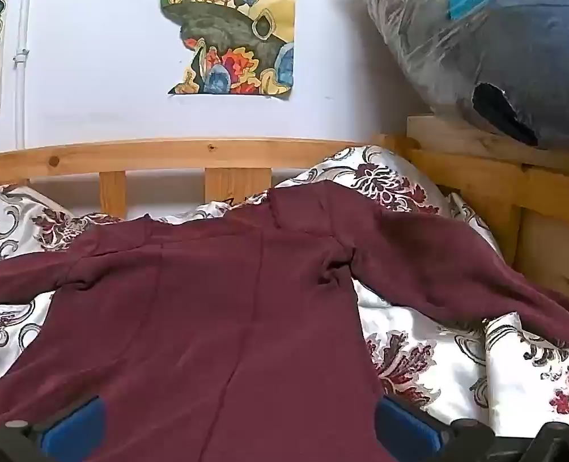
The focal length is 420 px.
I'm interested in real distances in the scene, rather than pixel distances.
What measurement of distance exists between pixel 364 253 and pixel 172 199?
0.419 m

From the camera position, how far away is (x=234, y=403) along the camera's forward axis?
304mm

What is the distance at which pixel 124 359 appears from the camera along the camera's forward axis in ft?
1.177

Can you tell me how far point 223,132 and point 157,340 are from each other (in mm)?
505

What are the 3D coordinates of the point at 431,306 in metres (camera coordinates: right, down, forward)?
(0.150, 0.073, 0.405)

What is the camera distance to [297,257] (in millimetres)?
509

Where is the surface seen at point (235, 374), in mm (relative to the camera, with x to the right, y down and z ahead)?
(-41, 121, 340)

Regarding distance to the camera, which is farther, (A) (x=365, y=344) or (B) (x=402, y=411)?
(A) (x=365, y=344)

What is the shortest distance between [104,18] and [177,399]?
735 mm

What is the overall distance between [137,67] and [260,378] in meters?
0.654

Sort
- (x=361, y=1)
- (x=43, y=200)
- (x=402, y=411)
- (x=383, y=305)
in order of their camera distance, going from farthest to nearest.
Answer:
(x=361, y=1) > (x=43, y=200) > (x=383, y=305) > (x=402, y=411)

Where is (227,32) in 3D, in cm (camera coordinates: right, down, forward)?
(-10.1, -39.6, 76.0)

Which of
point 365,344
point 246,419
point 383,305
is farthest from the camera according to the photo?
point 383,305

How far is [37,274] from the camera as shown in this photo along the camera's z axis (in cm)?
46.8

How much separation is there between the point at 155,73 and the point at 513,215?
660 mm

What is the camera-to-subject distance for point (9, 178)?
654 mm

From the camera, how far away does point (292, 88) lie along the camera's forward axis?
2.665 ft

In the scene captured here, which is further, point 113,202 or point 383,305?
point 113,202

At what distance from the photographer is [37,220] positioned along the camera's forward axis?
627 millimetres

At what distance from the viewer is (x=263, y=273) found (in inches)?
19.49

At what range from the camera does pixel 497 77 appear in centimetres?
41.7

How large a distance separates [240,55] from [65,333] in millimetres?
611
